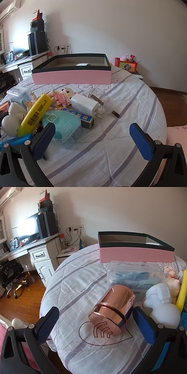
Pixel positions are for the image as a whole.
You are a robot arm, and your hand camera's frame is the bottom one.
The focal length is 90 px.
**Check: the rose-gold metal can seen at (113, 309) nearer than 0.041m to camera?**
Nope

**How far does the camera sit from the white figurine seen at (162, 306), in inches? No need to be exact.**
3in

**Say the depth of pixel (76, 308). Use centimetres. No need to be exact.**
13cm

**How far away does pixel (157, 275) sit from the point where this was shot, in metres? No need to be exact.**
0.12m

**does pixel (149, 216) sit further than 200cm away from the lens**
Nope

